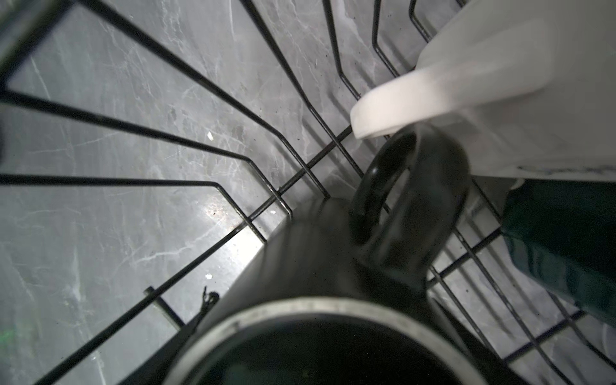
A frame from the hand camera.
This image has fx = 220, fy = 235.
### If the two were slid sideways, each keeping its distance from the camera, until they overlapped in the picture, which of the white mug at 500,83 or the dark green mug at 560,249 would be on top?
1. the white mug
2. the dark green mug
1.

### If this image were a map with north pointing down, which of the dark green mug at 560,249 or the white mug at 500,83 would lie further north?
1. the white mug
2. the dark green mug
2.

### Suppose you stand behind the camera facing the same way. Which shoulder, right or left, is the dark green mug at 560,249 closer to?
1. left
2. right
2.

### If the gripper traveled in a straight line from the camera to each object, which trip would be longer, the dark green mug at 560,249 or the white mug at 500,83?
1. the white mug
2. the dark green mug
2.

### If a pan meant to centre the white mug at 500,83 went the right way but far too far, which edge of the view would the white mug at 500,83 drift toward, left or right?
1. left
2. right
1.

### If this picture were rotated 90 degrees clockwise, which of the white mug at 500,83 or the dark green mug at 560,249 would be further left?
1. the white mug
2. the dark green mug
2.

